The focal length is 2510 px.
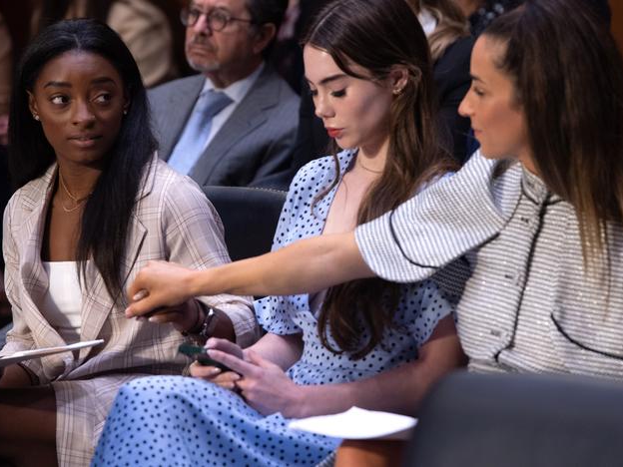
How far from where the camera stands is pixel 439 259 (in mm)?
3815

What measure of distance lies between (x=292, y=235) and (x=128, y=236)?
0.32 metres

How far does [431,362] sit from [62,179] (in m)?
1.16

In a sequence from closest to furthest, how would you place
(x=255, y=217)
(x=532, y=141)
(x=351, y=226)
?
(x=532, y=141)
(x=351, y=226)
(x=255, y=217)

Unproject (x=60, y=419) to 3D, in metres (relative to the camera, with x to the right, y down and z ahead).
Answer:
(-0.44, 0.32, 4.38)

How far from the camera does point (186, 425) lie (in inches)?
154

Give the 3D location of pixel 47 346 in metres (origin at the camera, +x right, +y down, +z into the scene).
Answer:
(-0.49, 0.21, 4.68)

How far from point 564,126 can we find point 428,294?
59cm

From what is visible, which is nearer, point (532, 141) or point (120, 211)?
point (532, 141)

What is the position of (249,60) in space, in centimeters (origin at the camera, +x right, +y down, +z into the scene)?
(-19, -52, 755)

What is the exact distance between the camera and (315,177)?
4.71 m

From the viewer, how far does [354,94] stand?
4356mm

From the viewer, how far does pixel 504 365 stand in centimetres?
384

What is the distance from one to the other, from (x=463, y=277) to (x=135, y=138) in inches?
40.4

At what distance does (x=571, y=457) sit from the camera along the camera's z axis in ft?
7.82

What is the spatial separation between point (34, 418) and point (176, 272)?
1.63 ft

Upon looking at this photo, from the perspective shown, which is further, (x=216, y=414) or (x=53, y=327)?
(x=53, y=327)

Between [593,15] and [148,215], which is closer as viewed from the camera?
[593,15]

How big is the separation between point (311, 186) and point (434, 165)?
46 cm

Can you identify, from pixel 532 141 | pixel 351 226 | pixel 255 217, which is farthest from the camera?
pixel 255 217

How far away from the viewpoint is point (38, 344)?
15.5ft

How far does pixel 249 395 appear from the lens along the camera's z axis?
13.1ft

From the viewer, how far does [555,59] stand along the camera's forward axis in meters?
3.64
